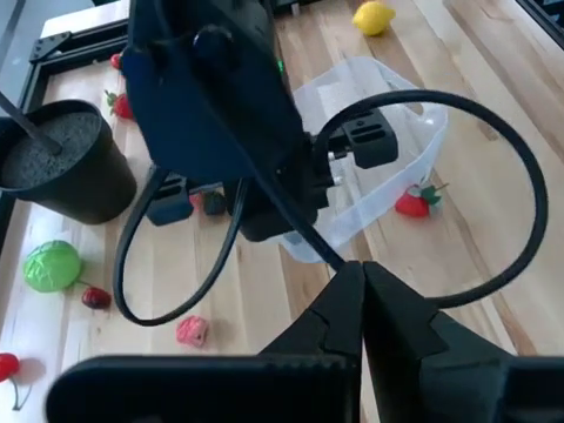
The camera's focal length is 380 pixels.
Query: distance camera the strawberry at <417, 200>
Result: approx. 37.2 cm
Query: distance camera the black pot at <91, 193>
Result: approx. 38.5 cm
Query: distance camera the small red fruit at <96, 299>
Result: approx. 36.3 cm
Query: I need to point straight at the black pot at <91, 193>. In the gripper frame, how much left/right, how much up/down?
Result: 25.8 cm to the left, then 5.5 cm down
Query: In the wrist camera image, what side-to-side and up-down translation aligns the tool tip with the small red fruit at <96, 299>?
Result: 23.8 cm to the left, then 14.4 cm down
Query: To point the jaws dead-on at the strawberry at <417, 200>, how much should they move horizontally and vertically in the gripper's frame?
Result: 7.1 cm to the right, then 5.8 cm down
